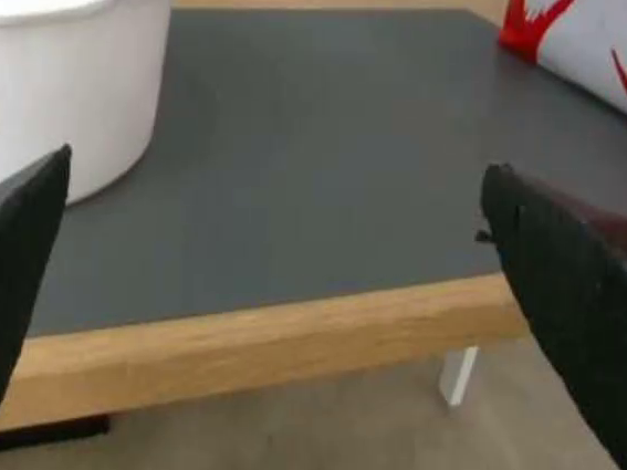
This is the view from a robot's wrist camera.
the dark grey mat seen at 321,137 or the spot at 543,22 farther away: The spot at 543,22
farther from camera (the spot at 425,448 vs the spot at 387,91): The spot at 425,448
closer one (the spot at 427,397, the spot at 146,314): The spot at 146,314
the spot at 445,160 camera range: 40.5 cm
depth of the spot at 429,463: 133.1 cm
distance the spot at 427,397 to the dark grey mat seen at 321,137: 117.2 cm
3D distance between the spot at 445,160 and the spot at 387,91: 10.6 cm
